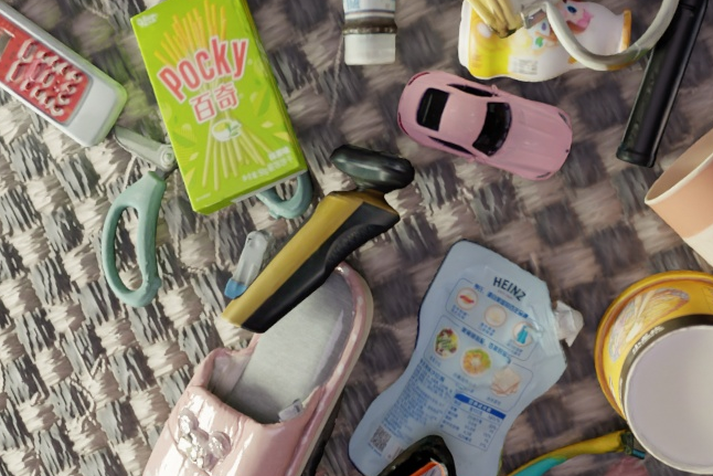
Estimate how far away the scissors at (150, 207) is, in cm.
75.0
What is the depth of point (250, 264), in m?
0.747
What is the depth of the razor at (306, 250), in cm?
70.4
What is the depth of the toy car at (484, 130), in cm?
69.9
